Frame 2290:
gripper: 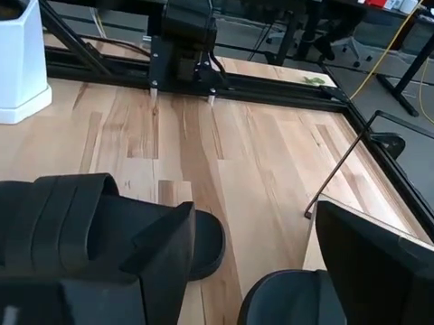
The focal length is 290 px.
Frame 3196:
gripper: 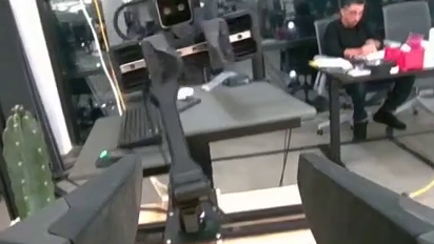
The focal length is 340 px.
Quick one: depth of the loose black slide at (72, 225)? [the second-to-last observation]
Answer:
I'd say 26.5 cm.
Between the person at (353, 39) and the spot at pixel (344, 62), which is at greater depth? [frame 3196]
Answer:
That's the person at (353, 39).
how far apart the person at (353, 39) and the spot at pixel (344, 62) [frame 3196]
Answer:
Just about 65.5 cm.
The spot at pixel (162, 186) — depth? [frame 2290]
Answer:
Maybe 39.7 cm.
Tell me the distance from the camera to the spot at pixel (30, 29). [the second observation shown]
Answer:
Approximately 349.8 cm.
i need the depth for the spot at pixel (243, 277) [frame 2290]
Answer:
I'd say 32.8 cm.
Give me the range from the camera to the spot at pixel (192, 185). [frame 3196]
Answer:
The camera is 70.3 cm from the spot at pixel (192, 185).
